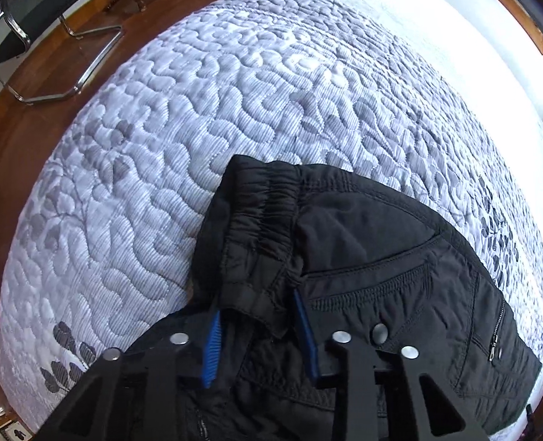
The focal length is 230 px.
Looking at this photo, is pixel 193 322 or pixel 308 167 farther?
pixel 308 167

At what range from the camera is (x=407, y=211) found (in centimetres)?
14.9

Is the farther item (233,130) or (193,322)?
(233,130)

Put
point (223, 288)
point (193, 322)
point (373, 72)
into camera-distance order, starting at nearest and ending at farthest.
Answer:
1. point (193, 322)
2. point (223, 288)
3. point (373, 72)

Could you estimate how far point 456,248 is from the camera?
0.494 feet

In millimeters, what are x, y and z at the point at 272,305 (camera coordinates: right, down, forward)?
(1, 42, 110)

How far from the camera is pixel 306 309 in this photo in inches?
3.79

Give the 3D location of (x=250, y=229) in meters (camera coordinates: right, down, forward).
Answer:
(-0.011, 0.005, 0.123)

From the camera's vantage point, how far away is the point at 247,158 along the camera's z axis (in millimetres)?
138

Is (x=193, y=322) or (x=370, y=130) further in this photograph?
(x=370, y=130)

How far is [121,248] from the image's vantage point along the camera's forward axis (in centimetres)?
12.3

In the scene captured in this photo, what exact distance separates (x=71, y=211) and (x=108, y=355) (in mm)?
123

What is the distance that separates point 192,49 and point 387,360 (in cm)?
25.9

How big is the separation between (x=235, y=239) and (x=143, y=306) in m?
0.07

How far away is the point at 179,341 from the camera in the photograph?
6.9cm

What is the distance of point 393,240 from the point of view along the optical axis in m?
0.14

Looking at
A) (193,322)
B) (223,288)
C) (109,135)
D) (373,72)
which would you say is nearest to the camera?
(193,322)

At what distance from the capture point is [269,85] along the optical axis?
16.1cm

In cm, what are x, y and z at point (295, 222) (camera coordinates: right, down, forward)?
(1.4, 0.1, 12.8)

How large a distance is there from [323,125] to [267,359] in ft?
0.53

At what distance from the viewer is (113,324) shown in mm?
110

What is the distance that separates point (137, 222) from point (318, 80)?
0.18 metres

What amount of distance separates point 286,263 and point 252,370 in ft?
0.21
